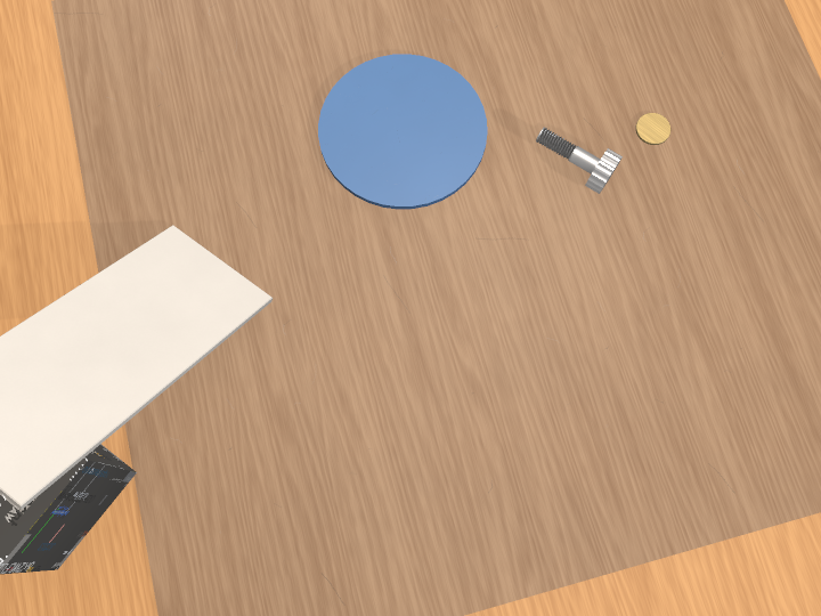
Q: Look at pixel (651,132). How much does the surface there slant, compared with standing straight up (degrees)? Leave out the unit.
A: 90
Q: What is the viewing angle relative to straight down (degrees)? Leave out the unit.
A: 16
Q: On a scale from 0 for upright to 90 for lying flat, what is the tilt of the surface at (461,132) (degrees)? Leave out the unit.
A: 90
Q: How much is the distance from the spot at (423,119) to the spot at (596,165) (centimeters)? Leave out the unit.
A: 10.4
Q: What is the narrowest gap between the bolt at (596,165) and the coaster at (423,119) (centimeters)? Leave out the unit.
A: 2.8
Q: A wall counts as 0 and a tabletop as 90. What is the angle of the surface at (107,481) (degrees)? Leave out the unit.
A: 0
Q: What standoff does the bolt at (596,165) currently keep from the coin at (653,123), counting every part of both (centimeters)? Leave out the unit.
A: 2.5
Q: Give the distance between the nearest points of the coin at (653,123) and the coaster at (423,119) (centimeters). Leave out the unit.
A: 8.8
